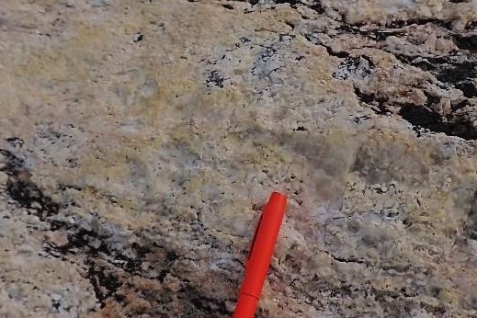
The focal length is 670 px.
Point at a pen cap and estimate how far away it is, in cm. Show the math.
Location: (263, 244)
Edges: (250, 295), (279, 192)
Apparent size = √((279 - 250)² + (295 - 192)²) = 107 px
True size ≈ 4.8 cm
Depth = focal length × true size / apparent size = 670 × 4.8 / 107 = 30.1 cm
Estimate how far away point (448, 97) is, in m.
0.32
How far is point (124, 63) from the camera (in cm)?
33.7
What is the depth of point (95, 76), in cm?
33.5
